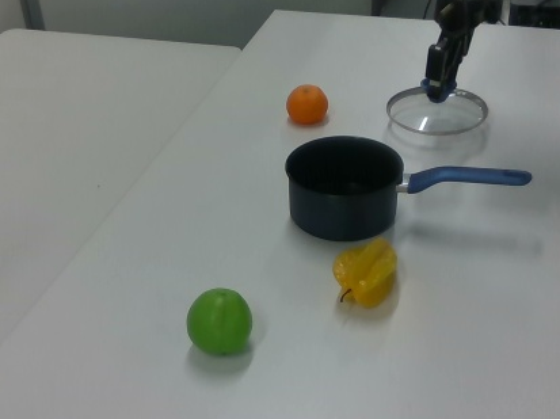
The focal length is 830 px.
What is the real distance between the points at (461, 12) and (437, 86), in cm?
12.9
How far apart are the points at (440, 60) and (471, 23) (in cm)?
7.2
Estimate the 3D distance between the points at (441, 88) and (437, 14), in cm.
12.4
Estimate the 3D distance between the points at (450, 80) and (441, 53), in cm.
13.3
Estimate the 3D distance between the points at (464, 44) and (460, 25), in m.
0.066
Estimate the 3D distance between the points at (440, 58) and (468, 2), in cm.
9.6
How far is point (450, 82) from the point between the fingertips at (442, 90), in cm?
2.9
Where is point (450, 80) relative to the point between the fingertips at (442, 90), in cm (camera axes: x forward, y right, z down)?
1.4, 1.8, -1.9
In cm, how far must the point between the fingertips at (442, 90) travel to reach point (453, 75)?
3.4
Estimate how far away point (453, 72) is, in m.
1.411
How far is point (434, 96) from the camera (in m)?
1.379
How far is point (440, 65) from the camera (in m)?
1.316
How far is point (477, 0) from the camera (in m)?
1.290
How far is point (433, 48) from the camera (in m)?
1.306
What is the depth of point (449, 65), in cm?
134.1
